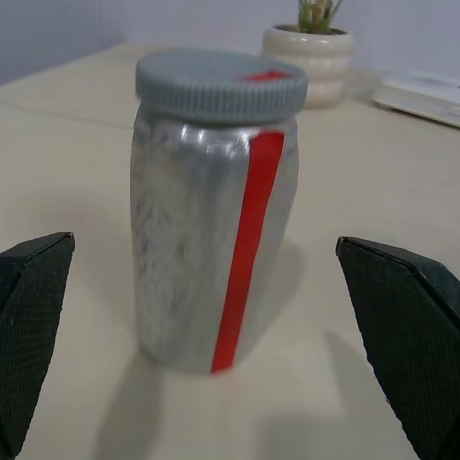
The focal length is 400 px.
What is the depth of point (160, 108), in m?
0.10
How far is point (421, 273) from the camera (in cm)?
7.4
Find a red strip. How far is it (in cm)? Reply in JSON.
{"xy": [267, 144], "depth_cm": 10.0}
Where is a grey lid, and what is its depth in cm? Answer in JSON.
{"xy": [200, 85], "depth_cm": 9.4}
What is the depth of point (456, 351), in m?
0.06
